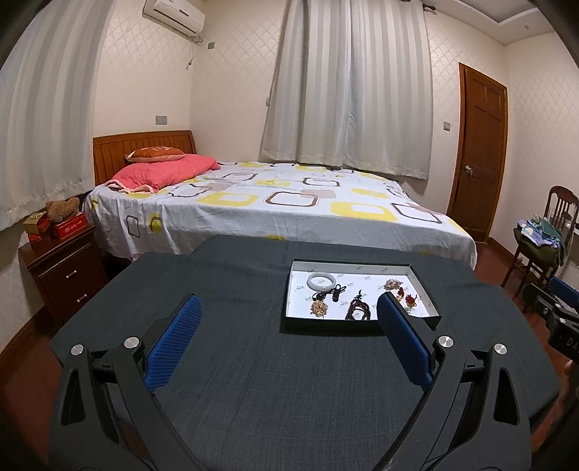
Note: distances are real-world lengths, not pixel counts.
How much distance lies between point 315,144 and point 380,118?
675 millimetres

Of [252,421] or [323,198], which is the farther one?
[323,198]

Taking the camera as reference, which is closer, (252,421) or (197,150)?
(252,421)

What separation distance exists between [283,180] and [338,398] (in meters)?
1.265

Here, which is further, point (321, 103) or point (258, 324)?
point (321, 103)

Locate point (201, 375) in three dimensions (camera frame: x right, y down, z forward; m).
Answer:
(-0.140, 0.222, 0.280)

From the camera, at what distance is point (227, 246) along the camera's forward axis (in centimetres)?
71.3

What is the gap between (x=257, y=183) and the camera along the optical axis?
126.9 cm

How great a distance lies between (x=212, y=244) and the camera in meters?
0.722

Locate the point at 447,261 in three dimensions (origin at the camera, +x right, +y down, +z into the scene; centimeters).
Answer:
(57.2, 10.0, 65.8)

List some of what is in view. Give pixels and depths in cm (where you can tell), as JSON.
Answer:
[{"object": "nightstand", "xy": [61, 268]}, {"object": "dark cloth table", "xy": [253, 380], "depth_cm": 28.6}, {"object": "white bangle", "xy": [319, 280]}, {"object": "shallow dark tray", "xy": [366, 263], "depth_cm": 56.2}, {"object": "dark bead bracelet", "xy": [358, 310]}, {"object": "black corded pendant", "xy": [337, 290], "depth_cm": 49.6}]

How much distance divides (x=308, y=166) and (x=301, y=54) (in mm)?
1169

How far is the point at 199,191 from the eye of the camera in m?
1.071

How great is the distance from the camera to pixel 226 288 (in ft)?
1.604

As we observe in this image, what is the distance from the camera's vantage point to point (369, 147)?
1872mm

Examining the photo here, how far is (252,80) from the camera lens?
185.5 centimetres

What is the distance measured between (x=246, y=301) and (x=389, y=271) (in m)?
0.381

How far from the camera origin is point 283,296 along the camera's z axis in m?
0.479
